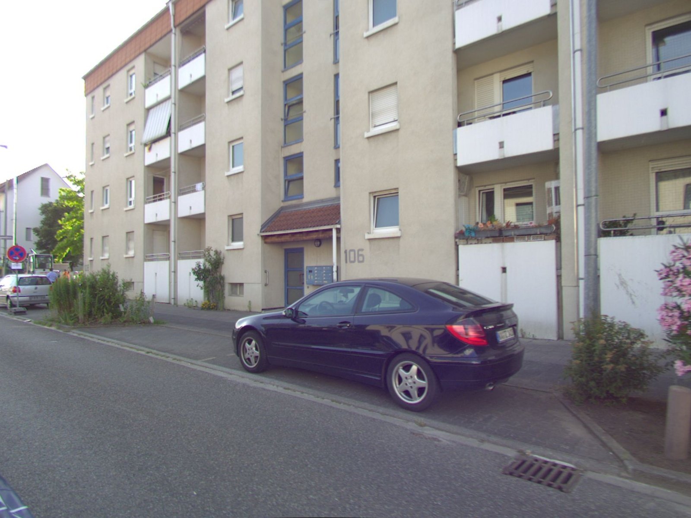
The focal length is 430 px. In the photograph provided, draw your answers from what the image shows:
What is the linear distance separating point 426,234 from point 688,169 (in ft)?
17.2

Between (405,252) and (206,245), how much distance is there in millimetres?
11150

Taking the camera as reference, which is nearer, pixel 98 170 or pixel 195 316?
pixel 195 316

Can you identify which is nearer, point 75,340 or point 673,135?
point 673,135

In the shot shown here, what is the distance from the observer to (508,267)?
9496 mm

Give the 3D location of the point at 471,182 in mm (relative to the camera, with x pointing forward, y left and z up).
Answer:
(11253, -3241, 1909)

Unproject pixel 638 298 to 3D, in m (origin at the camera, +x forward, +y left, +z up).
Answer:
(8.07, -5.30, -0.70)

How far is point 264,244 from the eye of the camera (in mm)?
14890

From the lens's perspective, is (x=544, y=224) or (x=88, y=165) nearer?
(x=544, y=224)

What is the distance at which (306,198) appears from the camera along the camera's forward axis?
14.9 metres

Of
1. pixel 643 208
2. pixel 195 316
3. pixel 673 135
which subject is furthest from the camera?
pixel 195 316

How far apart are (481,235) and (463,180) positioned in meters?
1.74

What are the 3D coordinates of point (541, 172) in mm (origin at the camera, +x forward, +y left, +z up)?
(10290, -4569, 1978)

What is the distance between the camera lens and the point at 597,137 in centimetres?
536

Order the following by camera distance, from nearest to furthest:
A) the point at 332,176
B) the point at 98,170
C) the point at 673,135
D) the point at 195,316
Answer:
the point at 673,135 < the point at 332,176 < the point at 195,316 < the point at 98,170

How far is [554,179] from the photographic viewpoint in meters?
10.1

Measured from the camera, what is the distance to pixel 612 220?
9381mm

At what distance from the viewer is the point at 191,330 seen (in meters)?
11.4

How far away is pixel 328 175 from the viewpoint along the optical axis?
46.7ft

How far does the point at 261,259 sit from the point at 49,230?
42742 millimetres

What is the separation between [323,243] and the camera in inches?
561

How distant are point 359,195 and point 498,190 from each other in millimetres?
3611

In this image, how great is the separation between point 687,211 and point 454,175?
4.59 m
